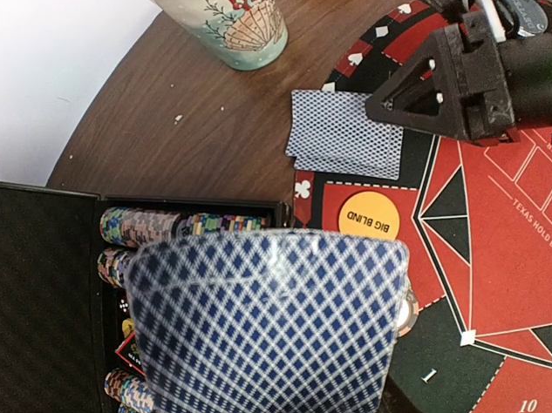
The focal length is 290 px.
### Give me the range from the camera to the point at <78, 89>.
342 millimetres.

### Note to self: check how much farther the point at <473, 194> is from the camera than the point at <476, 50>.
90 millimetres.

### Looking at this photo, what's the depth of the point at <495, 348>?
177 millimetres.

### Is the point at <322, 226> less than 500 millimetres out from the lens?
Yep.

